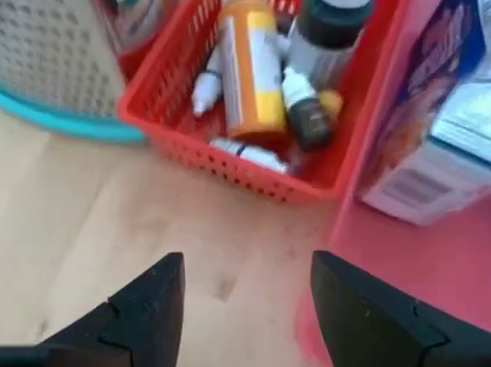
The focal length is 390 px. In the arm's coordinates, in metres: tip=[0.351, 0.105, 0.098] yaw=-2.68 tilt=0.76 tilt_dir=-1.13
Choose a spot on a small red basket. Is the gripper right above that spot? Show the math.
Small red basket: pixel (231, 157)
Spot straight below the gripper: (225, 313)
Error right in the picture ≈ 0.001 m
Error up in the picture ≈ 0.063 m
Picture right, in the arm's axes = (cos(yaw), sin(yaw)) = (cos(-2.68), sin(-2.68)) = (-0.895, -0.445)
Picture up, in the arm's axes = (-sin(yaw), cos(yaw)) = (0.445, -0.895)
Move = error right × picture right + error up × picture up = 0.001 × (-0.895, -0.445) + 0.063 × (0.445, -0.895) = (0.027, -0.057) m
Goal = tip + move = (0.351, 0.105) + (0.027, -0.057) = (0.378, 0.048) m
Length of the move = √(0.027² + (-0.057)²) = 0.063 m
Lined up (within 0.02 m)? 0.063 ≥ 0.02, so no
